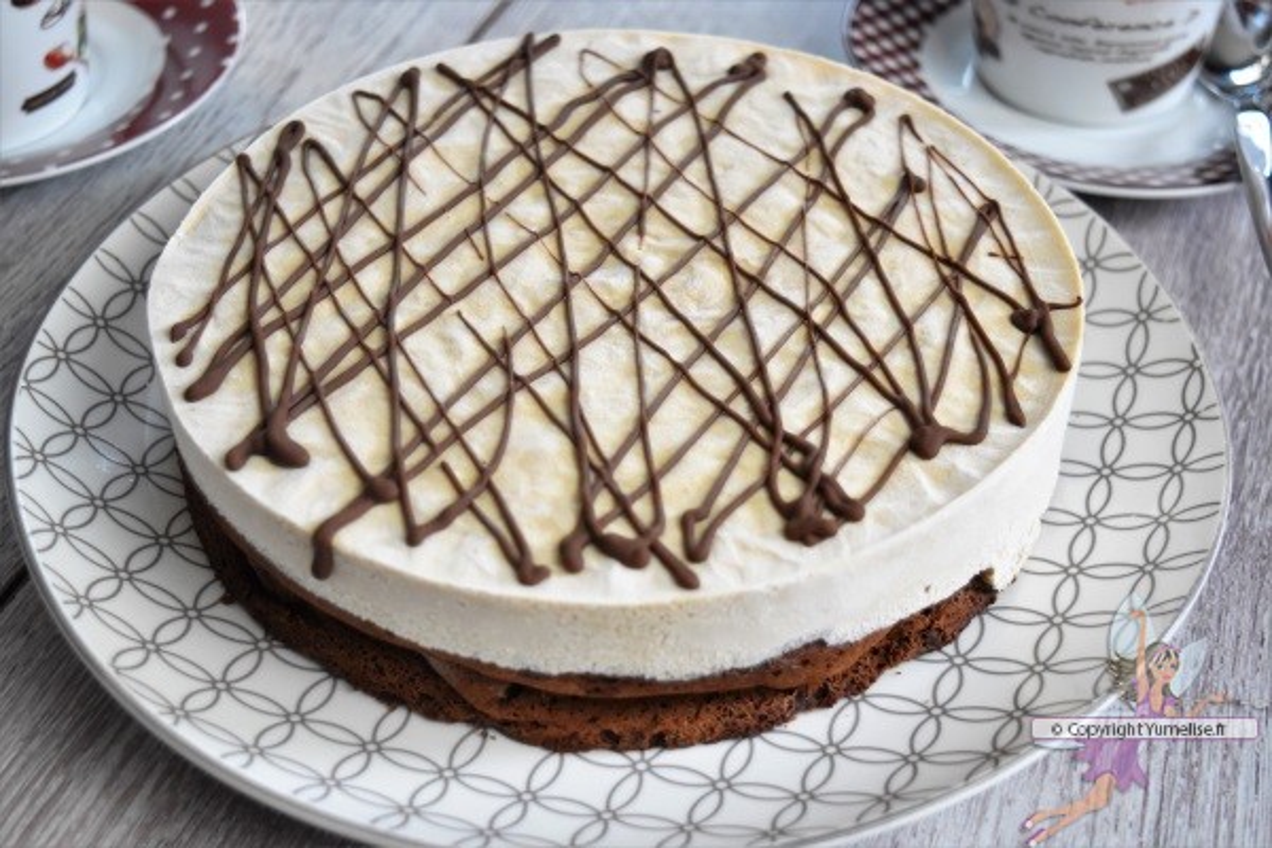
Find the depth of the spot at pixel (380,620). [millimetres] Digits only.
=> 521
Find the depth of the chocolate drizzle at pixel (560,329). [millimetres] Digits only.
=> 560
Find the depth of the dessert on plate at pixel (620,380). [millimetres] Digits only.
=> 548
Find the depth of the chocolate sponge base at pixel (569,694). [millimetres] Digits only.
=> 524
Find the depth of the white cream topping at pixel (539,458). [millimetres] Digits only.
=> 529
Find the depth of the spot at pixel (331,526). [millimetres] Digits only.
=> 512
